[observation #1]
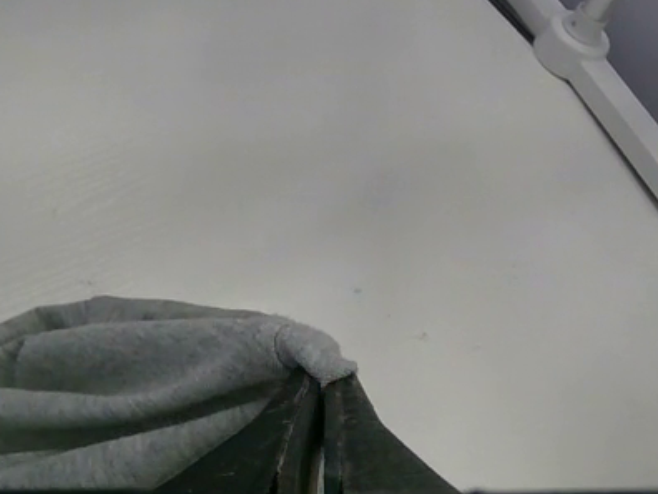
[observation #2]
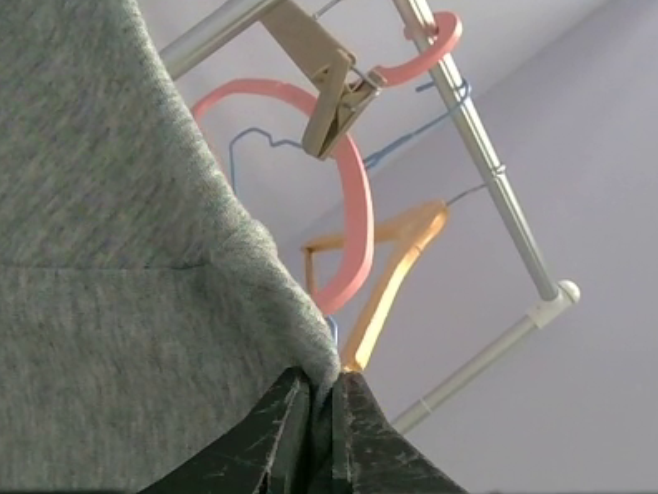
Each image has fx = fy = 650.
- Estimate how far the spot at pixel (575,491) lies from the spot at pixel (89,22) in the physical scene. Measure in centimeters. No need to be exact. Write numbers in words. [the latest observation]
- sixty-nine centimetres
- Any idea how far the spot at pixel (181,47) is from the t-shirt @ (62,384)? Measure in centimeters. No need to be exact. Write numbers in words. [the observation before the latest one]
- twenty-seven centimetres
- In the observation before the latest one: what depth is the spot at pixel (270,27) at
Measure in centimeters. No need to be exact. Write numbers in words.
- forty-seven centimetres
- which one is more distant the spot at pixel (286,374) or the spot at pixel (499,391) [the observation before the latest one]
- the spot at pixel (499,391)
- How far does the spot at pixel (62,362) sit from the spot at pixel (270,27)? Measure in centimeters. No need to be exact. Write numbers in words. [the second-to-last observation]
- thirty-one centimetres
